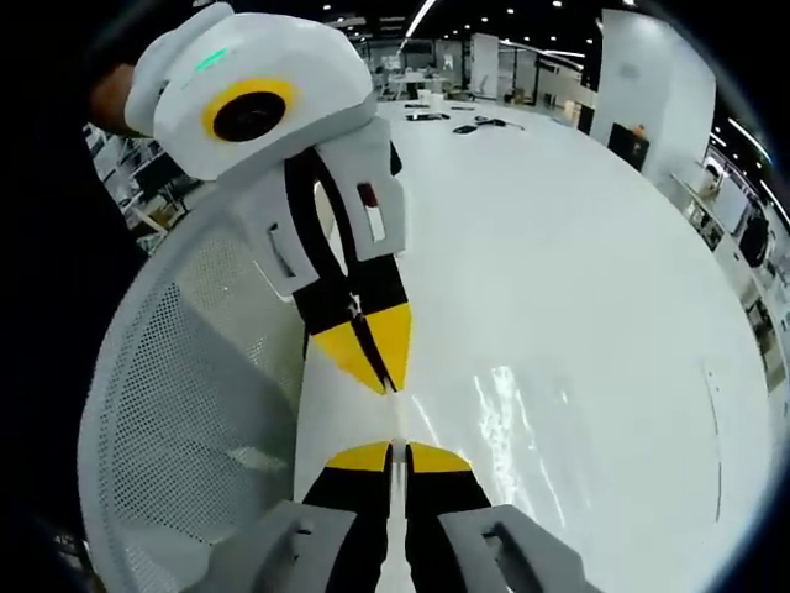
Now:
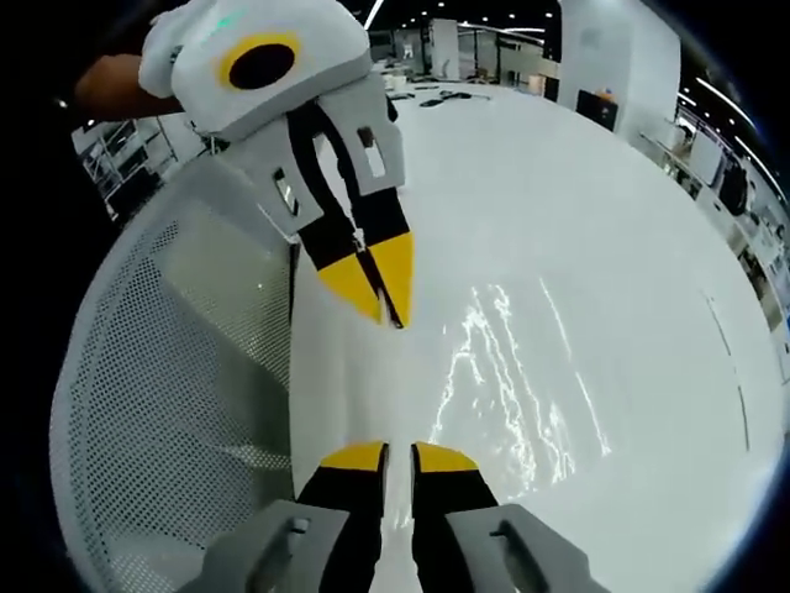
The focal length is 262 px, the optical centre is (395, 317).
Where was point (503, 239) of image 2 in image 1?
[508, 308]
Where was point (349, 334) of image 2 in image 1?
[347, 392]
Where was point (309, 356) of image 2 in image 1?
[309, 406]
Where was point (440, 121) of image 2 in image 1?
[470, 152]
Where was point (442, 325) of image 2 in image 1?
[432, 397]
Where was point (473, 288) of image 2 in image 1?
[468, 362]
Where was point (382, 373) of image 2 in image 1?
[371, 434]
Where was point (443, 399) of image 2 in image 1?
hidden
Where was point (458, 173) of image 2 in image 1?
[478, 223]
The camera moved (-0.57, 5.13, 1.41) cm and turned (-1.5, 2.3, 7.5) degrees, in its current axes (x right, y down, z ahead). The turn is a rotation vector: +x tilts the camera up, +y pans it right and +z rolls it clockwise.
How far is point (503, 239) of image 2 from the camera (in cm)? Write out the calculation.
In image 1: (508, 308)
Lens distortion: too large to triangulate
Depth ≈ 25.0 cm
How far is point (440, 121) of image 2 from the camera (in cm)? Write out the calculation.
In image 1: (470, 152)
Lens distortion: too large to triangulate
Depth ≈ 48.8 cm
